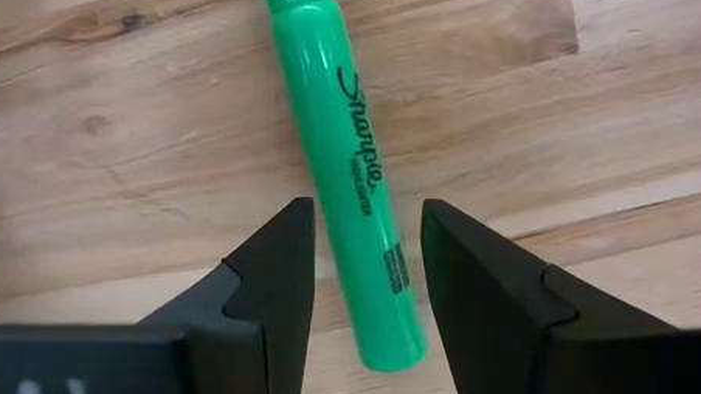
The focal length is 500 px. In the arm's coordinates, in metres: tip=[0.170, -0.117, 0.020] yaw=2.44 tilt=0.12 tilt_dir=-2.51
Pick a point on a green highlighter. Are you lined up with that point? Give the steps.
Green highlighter: pixel (338, 149)
Spot straight below the gripper: (373, 216)
Offset right in the image: about -0.008 m
Offset up in the image: about 0.016 m
Image right, in the arm's axes = (cos(yaw), sin(yaw)) = (cos(2.44), sin(2.44)) = (-0.764, 0.645)
Image up, in the arm's axes = (-sin(yaw), cos(yaw)) = (-0.645, -0.764)
Move = offset right * image right + offset up * image up = -0.008 * (-0.764, 0.645) + 0.016 * (-0.645, -0.764) = (-0.004, -0.017) m
Goal = tip + move = (0.170, -0.117) + (-0.004, -0.017) = (0.166, -0.134) m
Distance to move = sqrt((-0.004)^2 + (-0.017)^2) = 0.017 m
Lined up (within 0.02 m)? 0.017 < 0.02, so yes
